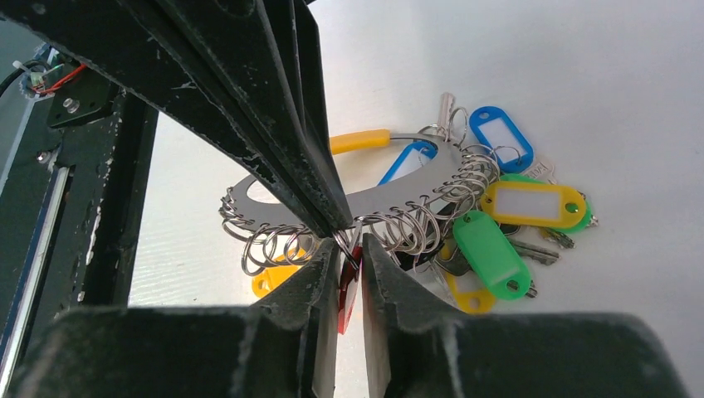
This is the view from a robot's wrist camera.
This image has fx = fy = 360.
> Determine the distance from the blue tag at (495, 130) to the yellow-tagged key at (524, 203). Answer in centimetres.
Roughly 5.2 centimetres.
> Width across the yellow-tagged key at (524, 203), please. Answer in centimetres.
Approximately 2.2 centimetres.
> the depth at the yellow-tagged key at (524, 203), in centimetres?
I'd estimate 18.2 centimetres.
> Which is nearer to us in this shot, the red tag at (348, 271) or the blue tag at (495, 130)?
Looks like the red tag.
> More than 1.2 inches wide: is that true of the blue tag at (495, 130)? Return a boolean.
false
